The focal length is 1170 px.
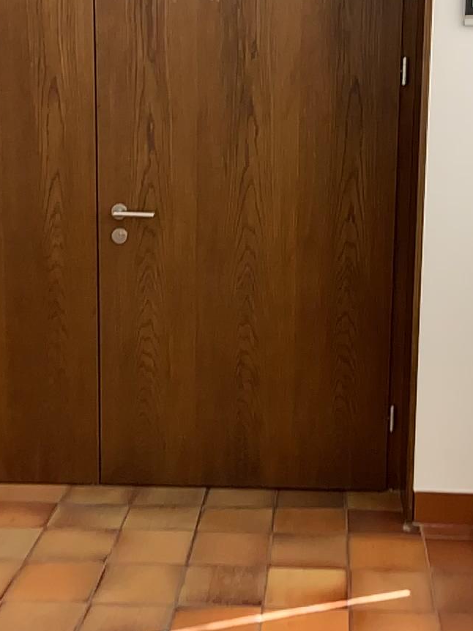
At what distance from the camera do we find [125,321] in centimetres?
418

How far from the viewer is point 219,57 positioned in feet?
12.9

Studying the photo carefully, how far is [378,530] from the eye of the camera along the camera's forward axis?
153 inches

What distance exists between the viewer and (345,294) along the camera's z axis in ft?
13.5

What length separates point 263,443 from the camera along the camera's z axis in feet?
14.0

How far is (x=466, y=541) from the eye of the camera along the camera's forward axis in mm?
3779

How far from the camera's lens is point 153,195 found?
407 cm

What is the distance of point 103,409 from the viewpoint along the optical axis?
426 centimetres

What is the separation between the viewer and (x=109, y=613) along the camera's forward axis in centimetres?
334
